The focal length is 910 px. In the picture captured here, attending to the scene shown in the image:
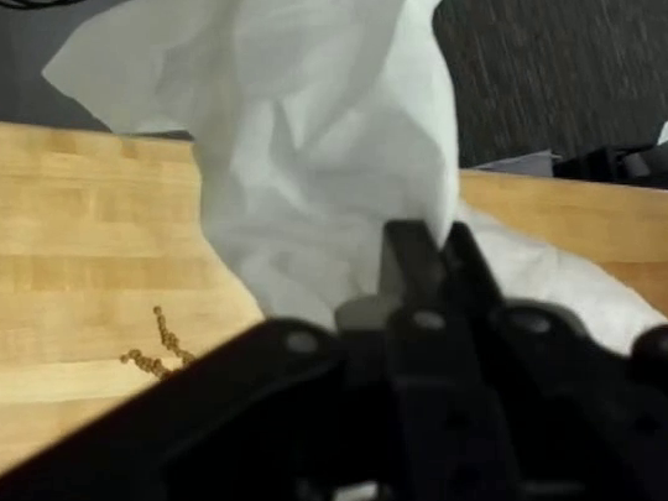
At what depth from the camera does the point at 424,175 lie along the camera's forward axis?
0.169m

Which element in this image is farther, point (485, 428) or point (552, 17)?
point (552, 17)

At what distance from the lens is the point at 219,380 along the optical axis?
0.367 feet

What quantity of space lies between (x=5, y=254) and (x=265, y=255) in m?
0.502

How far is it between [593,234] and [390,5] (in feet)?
3.159

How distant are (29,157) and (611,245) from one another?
72.7cm

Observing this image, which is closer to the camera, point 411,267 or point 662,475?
point 662,475

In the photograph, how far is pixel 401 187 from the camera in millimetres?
170

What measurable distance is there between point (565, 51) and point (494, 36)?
40.7 cm

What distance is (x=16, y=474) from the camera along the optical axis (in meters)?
0.094

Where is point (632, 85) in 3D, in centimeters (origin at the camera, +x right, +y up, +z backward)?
(117.3, 65.4, -364.2)

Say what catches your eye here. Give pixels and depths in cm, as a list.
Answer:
- tissue (330,94): 17.7 cm

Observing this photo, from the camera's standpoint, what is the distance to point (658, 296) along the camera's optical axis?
3.813 ft

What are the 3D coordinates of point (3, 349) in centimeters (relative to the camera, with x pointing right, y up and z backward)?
(-23.1, -6.9, -62.3)

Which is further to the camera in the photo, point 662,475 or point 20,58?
point 20,58

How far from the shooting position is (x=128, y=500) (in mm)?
92

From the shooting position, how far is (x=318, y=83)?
0.586 ft

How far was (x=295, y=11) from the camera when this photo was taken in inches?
7.24
